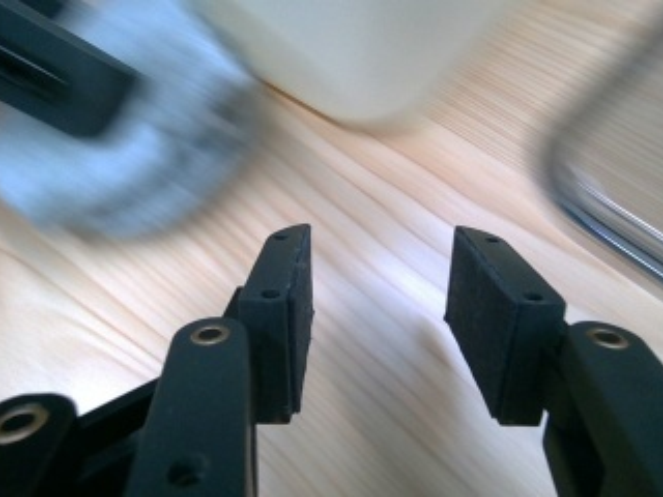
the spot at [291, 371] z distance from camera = 7.5 centimetres
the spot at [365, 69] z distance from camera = 13.0 centimetres
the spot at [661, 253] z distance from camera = 12.4 centimetres
